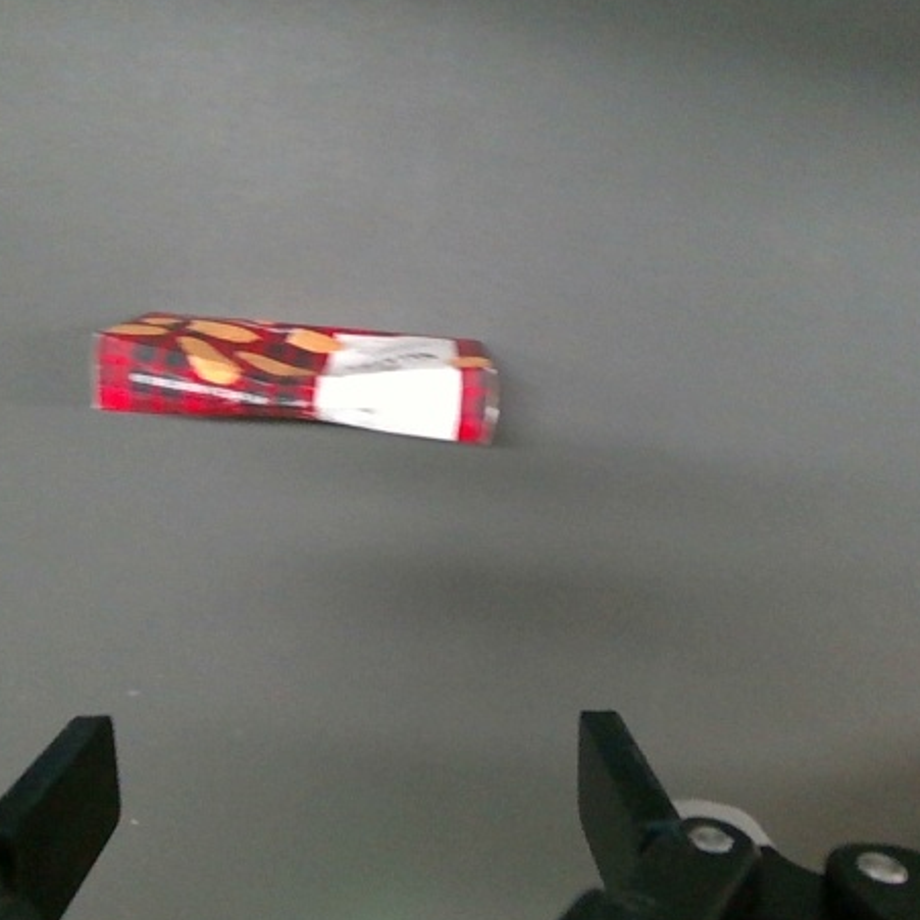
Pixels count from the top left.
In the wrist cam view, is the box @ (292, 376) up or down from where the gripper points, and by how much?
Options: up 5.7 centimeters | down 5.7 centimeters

up 5.7 centimeters

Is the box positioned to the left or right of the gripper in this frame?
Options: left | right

left

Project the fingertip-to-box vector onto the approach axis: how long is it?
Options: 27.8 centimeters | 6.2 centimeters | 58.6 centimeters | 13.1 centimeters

27.8 centimeters

